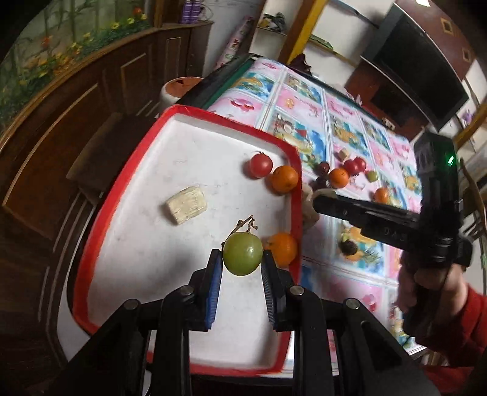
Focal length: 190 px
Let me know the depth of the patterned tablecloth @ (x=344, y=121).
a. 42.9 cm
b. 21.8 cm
a
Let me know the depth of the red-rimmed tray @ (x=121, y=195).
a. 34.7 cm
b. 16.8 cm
b
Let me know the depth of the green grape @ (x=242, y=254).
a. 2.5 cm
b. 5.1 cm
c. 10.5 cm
c
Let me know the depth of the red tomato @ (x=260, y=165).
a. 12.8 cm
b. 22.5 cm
b
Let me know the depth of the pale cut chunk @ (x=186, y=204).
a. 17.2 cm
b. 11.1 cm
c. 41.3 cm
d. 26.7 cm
a
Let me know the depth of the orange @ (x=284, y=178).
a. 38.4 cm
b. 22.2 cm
b
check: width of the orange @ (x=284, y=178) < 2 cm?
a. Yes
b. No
b
